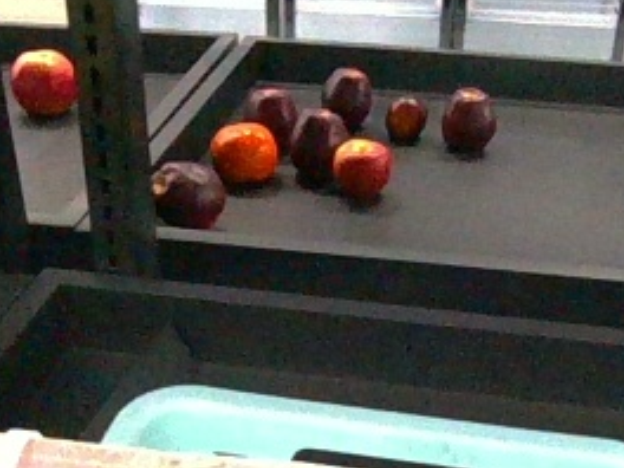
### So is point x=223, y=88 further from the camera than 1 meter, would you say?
yes

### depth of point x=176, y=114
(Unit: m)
~1.34 meters

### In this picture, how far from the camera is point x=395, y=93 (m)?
~1.70 meters

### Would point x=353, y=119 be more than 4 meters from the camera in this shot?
no

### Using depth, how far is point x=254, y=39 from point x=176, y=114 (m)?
~0.38 meters

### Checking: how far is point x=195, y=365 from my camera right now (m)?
~0.88 meters

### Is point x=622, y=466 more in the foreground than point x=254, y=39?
yes

